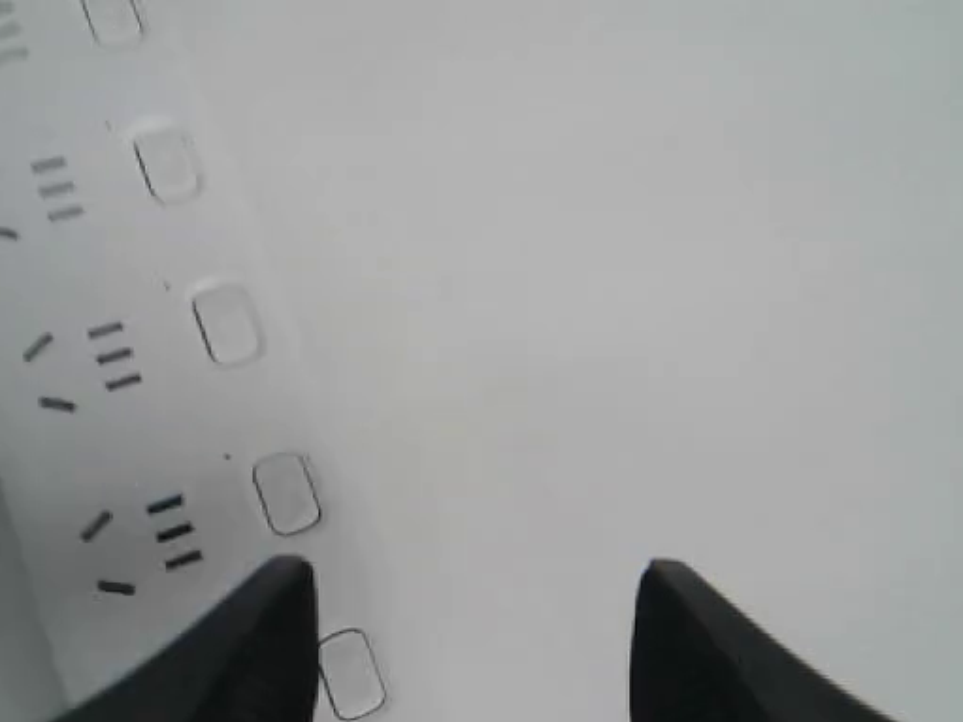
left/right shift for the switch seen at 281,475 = 42 millimeters left.
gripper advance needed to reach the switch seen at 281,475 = 91 millimeters.
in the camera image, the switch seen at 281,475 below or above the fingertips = Above.
